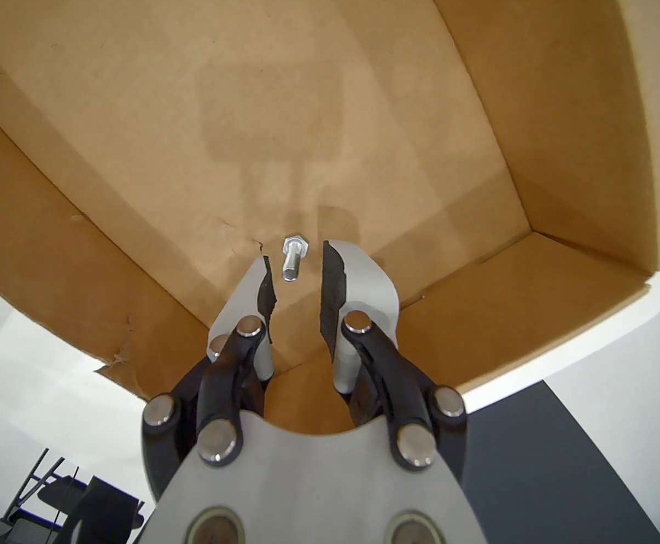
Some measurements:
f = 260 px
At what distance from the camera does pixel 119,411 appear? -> roughly 9.0 inches
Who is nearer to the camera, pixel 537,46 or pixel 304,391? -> pixel 537,46
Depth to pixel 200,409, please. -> roughly 2.5 inches
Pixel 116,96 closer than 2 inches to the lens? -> no
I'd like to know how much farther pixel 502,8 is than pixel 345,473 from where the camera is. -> roughly 1.1 inches
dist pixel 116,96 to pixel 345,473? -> roughly 6.9 inches
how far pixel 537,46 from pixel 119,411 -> roughly 14.4 inches
